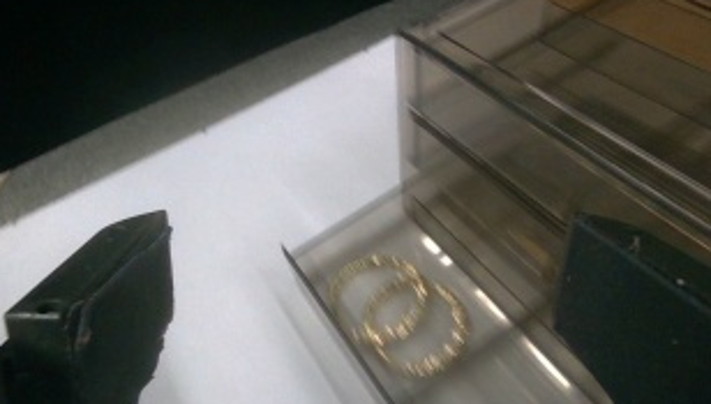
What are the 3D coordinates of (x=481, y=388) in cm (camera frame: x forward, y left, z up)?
(19.9, -4.9, -7.3)

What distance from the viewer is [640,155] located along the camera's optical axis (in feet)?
0.450

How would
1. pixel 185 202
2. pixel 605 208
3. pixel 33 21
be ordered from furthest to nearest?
pixel 33 21 → pixel 185 202 → pixel 605 208

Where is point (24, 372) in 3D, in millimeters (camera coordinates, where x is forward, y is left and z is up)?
(61, 44, -22)

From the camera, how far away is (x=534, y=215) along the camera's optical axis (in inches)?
6.73

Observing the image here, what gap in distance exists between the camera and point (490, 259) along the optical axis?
208mm

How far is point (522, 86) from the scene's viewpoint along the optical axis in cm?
15.8

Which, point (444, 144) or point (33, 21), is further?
point (33, 21)

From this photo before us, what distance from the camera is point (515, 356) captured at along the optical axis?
0.205 meters

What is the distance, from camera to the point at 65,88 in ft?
3.229

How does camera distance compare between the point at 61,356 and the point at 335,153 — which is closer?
the point at 61,356

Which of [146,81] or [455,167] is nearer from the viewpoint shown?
[455,167]

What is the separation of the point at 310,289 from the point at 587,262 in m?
0.131

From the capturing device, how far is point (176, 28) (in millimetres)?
996

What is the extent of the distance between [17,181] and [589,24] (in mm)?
1240

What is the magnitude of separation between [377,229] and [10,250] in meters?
0.209

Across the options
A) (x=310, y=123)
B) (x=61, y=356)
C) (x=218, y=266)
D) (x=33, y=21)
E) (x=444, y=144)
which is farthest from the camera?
(x=33, y=21)

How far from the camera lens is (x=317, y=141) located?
0.981 ft

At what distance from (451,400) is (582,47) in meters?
0.159

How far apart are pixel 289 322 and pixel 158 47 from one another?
943 millimetres

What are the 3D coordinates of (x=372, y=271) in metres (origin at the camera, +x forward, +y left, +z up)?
(0.237, -0.008, -0.033)

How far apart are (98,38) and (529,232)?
1.002 m

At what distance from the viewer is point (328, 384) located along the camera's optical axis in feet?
0.677
